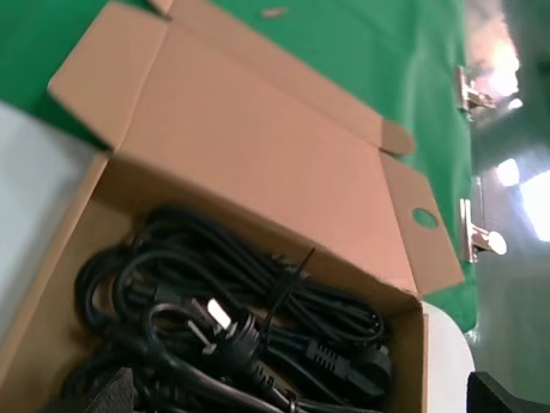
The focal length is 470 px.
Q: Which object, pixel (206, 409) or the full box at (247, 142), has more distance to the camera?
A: the full box at (247, 142)
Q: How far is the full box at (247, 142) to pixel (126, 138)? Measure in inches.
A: 3.8 in
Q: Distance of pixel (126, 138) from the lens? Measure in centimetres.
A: 26.4 cm
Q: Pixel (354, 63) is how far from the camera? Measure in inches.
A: 20.0 in
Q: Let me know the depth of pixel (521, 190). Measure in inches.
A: 92.0 in
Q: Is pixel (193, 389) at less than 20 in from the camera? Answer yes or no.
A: yes
